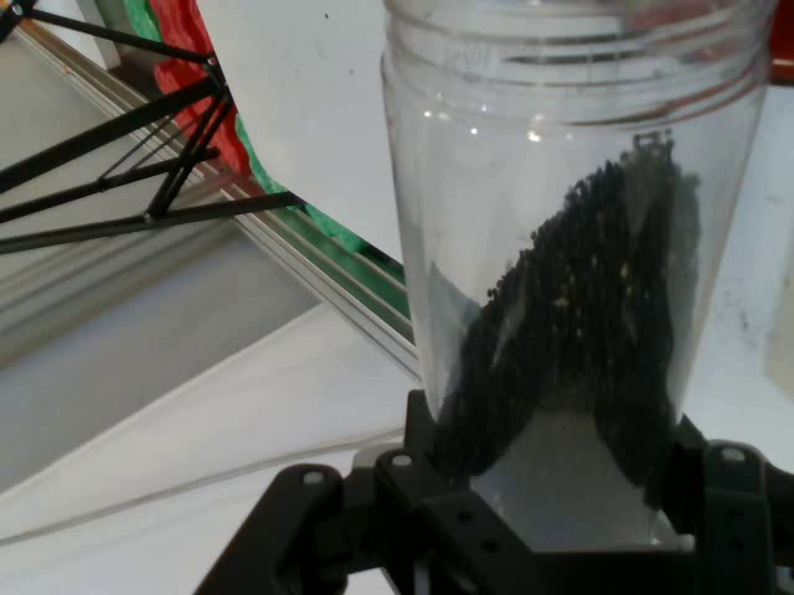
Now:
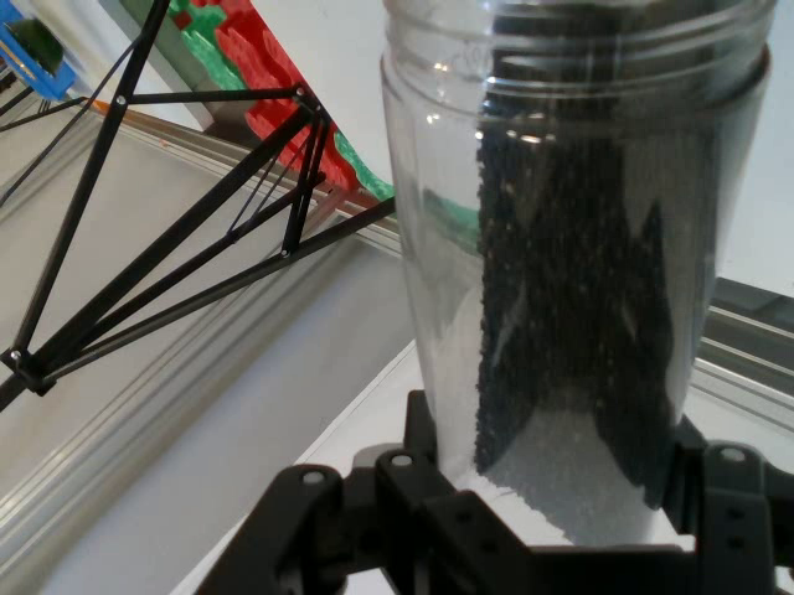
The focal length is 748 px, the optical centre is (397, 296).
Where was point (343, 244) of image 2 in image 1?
[222, 224]
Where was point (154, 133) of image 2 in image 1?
[60, 56]
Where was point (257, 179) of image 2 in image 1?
[147, 131]
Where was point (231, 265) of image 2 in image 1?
[97, 214]
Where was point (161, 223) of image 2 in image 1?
[37, 149]
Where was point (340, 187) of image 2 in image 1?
[231, 169]
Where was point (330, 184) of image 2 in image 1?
[223, 162]
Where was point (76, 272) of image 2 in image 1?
out of view
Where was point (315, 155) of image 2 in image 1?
[209, 130]
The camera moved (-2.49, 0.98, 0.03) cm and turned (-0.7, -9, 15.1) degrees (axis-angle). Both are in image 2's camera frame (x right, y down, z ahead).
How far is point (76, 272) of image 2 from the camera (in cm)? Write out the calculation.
Match in image 1: out of view, so can't triangulate
Depth ~ 158.6 cm
